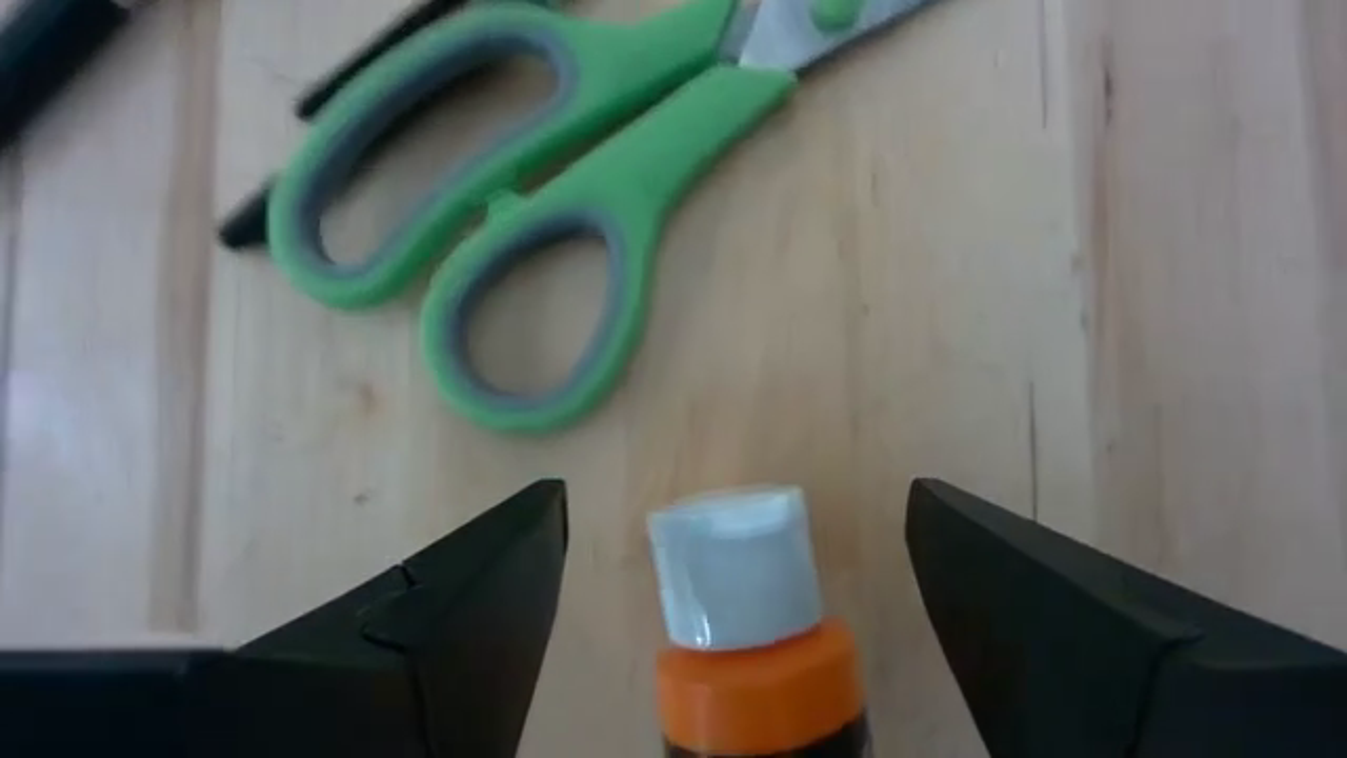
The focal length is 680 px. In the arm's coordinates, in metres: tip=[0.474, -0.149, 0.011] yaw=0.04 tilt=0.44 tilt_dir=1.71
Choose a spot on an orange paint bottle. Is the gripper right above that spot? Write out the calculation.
Orange paint bottle: pixel (752, 645)
Spot straight below the gripper: (742, 503)
Offset right in the image ≈ 0.001 m
Offset up in the image ≈ -0.020 m
Image right, in the arm's axes = (cos(yaw), sin(yaw)) = (cos(0.04), sin(0.04)) = (0.999, 0.040)
Image up, in the arm's axes = (-sin(yaw), cos(yaw)) = (-0.040, 0.999)
Move = offset right × image right + offset up × image up = 0.001 × (0.999, 0.040) + (-0.020) × (-0.040, 0.999) = (0.002, -0.020) m
Goal = tip + move = (0.474, -0.149) + (0.002, -0.020) = (0.476, -0.169) m
Length of the move = √(0.002² + (-0.020)²) = 0.02010 m
Lined up (within 0.02 m)? 0.02010 ≥ 0.02, so no
